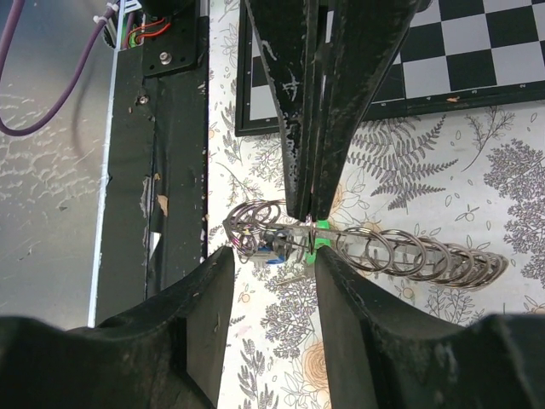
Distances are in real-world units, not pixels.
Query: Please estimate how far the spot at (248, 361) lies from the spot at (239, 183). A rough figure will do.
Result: That's roughly 0.16 m.
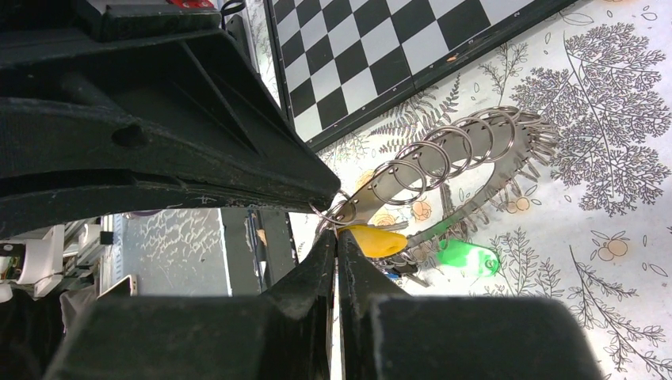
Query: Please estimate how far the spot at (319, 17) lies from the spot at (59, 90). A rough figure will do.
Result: That's roughly 0.35 m.
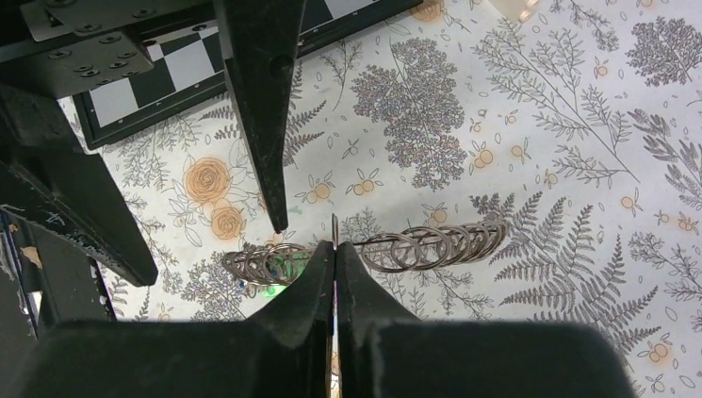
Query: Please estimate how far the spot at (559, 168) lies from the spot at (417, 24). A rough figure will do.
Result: That's roughly 0.17 m.
